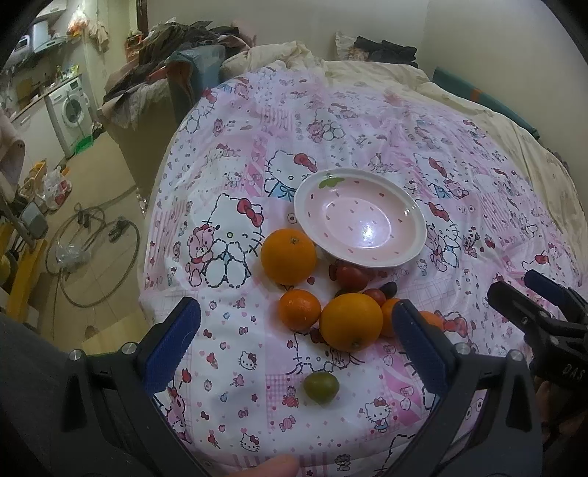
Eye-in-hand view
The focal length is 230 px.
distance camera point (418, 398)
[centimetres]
15.2 cm
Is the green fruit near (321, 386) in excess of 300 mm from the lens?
no
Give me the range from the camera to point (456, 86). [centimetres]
92.1 cm
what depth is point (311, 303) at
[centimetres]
21.5 cm
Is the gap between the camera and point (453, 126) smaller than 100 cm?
yes
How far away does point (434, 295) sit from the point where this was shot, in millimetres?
248 mm
